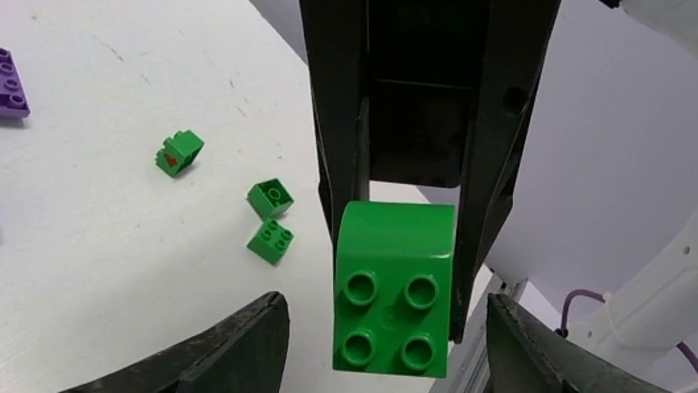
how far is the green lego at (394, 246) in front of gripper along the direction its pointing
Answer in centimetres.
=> 0.8 centimetres.
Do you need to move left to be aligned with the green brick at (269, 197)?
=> Yes.
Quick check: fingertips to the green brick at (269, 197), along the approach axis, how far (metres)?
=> 0.283 metres.
